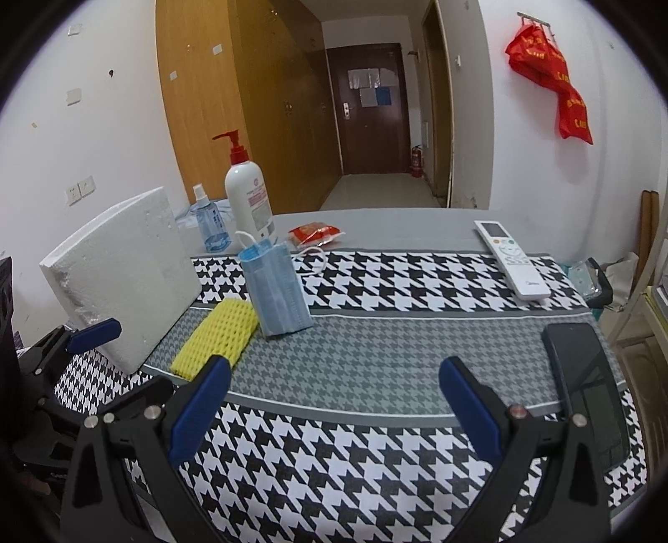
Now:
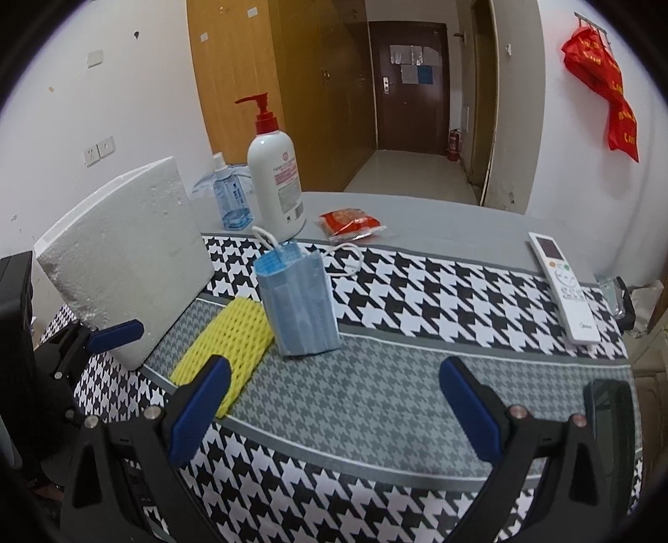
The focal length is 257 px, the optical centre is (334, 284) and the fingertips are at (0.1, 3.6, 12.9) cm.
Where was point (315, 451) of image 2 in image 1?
[299, 406]
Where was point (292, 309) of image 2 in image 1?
[269, 290]
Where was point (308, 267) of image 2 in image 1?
[279, 255]
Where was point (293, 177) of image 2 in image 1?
[263, 200]
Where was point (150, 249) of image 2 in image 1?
[148, 265]
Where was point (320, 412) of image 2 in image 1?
[300, 375]
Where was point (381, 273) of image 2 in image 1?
[343, 268]
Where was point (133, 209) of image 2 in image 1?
[133, 229]
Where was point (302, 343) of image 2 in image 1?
[280, 321]
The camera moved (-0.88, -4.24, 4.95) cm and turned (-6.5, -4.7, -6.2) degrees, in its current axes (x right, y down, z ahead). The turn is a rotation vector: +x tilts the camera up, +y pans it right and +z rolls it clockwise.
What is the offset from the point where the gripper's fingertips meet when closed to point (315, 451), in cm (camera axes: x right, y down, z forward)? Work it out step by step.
Match in image 1: (299, 406)
Lens distortion: too large to triangulate
Estimated depth ~ 15.0 cm
Right of the camera ~ -1.3 cm
Down from the camera ~ 11.5 cm
From the fingertips = (right, down, depth) - fingertips = (-1.3, 11.5, 15.0) - (0.1, 3.6, 12.9) = (-1.4, 7.9, 2.1) cm
Would the fingertips close on that exact spot? no
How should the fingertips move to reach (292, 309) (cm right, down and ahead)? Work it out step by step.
Match in image 1: (269, 290)
Lens distortion: small
Without the rotation = (269, 290) rotated by (6.5, 4.7, 6.2) degrees = (292, 255)
Shift in y = 255 - 309 = -54 px
Pixels from centre = 255 - 284 = -29 px
Depth = (focal length * move down - pixels from centre * move ahead) / shift = (257 * (-4.24) - (-29) * 4.95) / (-54) = (-1089.68 - (-143.55)) / (-54) = -946.13 / (-54) = 17.5 cm
Right of the camera = (x - centre x) * depth / focal length = (292 - 334) * 17.5 / 257 = -2.9 cm
Down from the camera = (y - centre y) * depth / focal length = (309 - 284) * 17.5 / 257 = 1.7 cm
From the fingertips = (right, down, depth) - fingertips = (-2.9, 1.7, 17.5) - (0.1, 3.6, 12.9) = (-3.0, -1.9, 4.6) cm
Would the fingertips close on that exact spot? no
